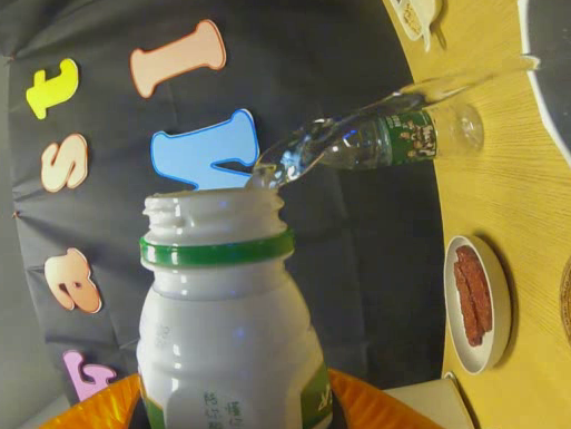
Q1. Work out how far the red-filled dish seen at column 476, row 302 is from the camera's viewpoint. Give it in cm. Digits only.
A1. 34.9

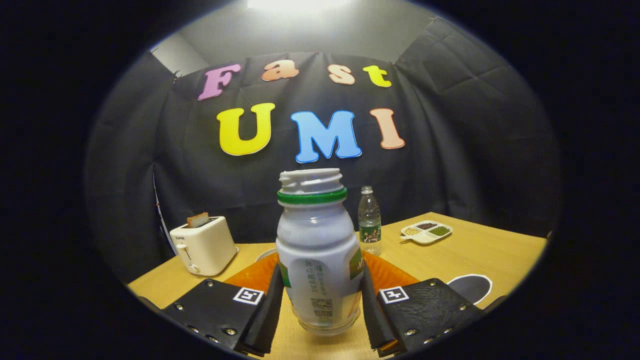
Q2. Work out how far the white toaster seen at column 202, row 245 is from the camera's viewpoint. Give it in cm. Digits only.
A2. 28.3

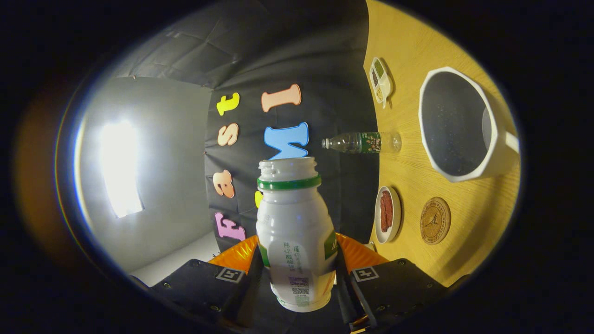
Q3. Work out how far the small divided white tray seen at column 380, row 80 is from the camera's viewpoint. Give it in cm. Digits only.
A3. 32.0

